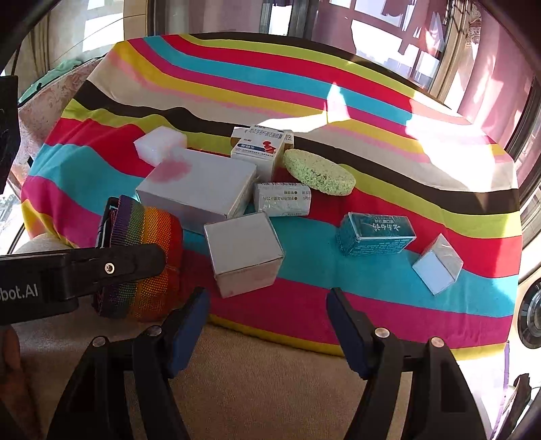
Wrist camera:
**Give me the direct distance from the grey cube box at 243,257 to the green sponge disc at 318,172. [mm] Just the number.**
104

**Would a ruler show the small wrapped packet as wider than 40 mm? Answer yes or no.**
No

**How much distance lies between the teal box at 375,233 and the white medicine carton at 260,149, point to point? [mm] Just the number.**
124

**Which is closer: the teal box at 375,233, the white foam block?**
teal box

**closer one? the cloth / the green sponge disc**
cloth

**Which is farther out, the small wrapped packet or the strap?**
small wrapped packet

